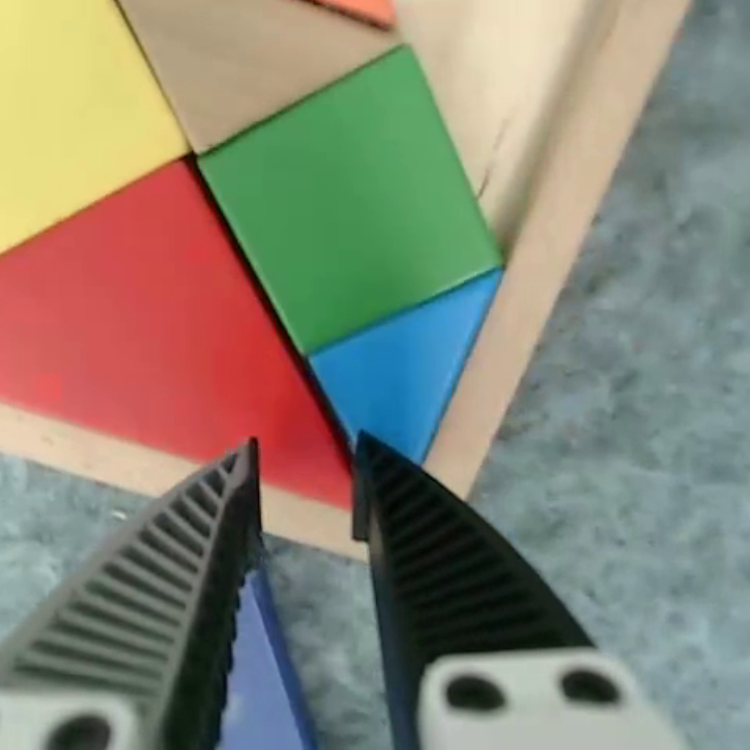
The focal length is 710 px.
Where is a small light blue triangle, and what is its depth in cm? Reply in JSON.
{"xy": [409, 365], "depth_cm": 11.6}
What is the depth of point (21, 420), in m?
0.12
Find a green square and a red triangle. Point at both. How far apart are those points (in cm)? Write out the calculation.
Green square: pixel (346, 200), depth ≈ 10.8 cm
Red triangle: pixel (104, 332), depth ≈ 11.7 cm
Offset in the image plane ≈ 4.4 cm
Depth offset = 11.7 - 10.8 = 0.9 cm
Total distance = sqrt(offset in the image plane^2 + depth offset^2) = sqrt(4.4^2 + 0.9^2) = 4.5 cm
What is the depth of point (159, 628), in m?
0.08
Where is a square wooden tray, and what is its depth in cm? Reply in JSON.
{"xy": [563, 253], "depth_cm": 11.0}
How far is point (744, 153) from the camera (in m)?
0.11
